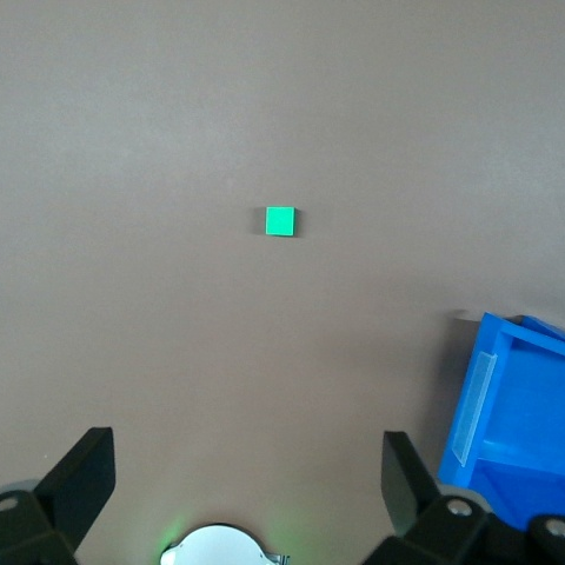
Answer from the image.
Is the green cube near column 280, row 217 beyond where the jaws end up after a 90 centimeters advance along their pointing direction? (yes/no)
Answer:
No.
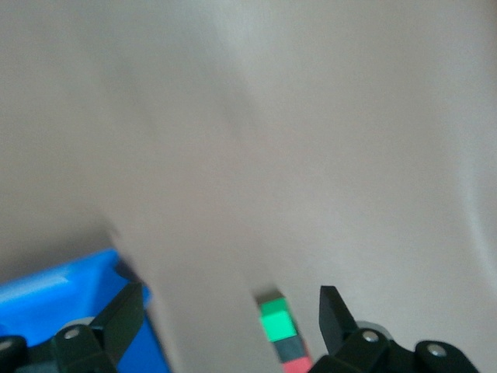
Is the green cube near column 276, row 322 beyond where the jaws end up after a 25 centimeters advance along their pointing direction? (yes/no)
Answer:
No.
